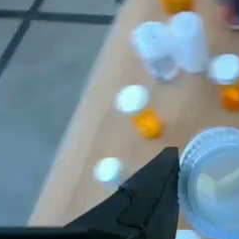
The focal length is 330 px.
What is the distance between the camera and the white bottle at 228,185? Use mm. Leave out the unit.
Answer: 88
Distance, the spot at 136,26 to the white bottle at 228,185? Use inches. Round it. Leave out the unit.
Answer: 14
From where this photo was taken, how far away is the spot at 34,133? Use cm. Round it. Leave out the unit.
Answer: 174
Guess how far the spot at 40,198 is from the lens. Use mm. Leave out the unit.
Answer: 341
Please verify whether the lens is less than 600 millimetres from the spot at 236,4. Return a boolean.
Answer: True
